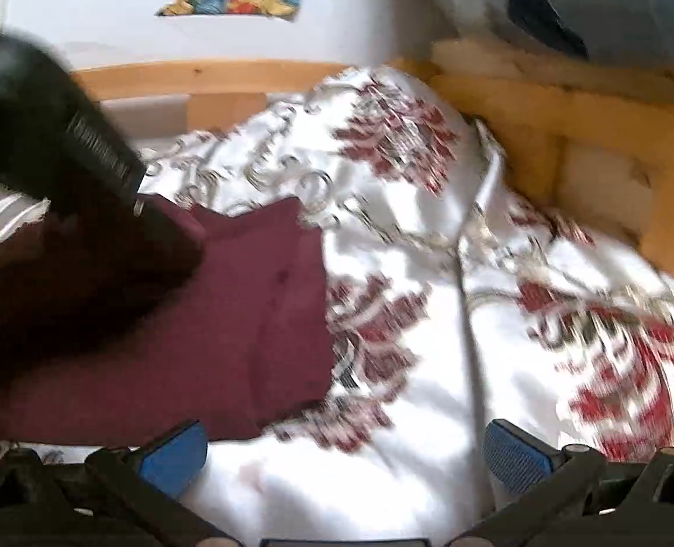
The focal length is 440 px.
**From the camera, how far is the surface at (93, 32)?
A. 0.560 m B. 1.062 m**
A. 0.560 m

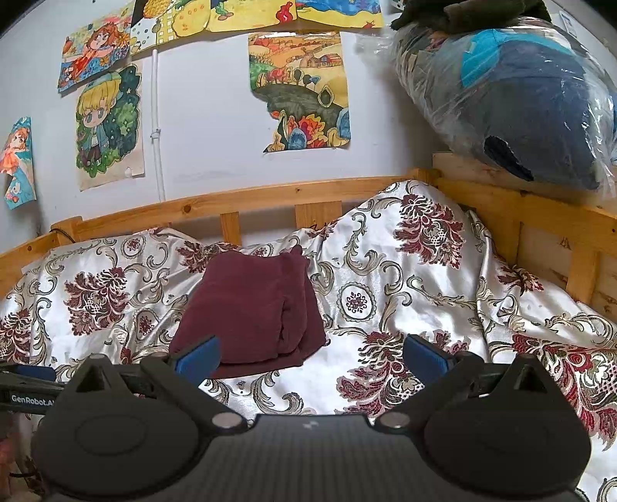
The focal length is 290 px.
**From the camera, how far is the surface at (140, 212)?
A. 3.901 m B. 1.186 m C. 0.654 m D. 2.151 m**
C. 0.654 m

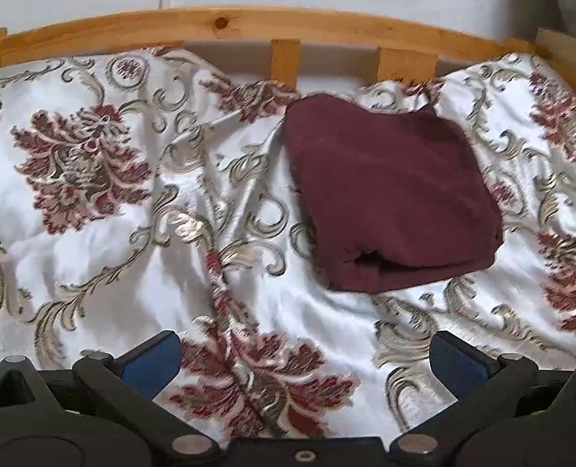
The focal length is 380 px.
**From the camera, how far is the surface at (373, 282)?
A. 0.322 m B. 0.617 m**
A. 0.322 m

